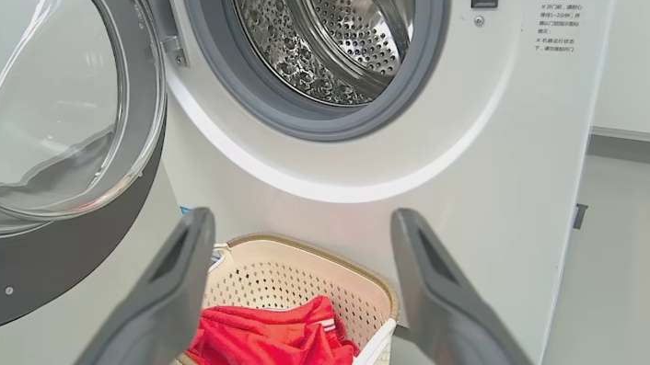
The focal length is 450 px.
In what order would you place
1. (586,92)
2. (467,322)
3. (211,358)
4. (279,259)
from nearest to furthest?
(467,322) < (586,92) < (211,358) < (279,259)

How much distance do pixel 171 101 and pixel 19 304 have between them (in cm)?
35.5

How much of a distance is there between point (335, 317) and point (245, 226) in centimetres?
20.6

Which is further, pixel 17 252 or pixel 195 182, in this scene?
pixel 195 182

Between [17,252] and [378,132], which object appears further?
[378,132]

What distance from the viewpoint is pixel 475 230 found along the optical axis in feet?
1.711

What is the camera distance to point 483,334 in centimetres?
8.5

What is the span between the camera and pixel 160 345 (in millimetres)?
80

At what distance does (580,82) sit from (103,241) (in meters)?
0.504

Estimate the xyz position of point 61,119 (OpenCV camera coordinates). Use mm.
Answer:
(-269, -65, 439)

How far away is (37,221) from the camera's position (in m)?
0.403

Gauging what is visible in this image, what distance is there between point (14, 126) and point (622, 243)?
0.919 meters

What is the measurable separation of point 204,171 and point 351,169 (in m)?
0.260

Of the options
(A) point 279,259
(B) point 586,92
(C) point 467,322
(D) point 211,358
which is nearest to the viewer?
(C) point 467,322

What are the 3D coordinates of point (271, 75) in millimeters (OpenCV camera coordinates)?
(-76, -144, 621)

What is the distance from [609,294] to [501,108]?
1.492 ft

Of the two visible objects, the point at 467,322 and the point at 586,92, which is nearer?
the point at 467,322

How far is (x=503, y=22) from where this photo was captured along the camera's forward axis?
42.5 cm

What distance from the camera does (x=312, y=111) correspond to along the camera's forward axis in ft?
1.952

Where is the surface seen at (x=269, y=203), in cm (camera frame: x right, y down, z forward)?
(-8.5, 3.2, 66.5)

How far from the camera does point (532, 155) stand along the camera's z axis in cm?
45.2

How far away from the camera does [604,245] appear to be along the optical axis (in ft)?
2.671

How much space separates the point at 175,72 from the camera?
0.645m
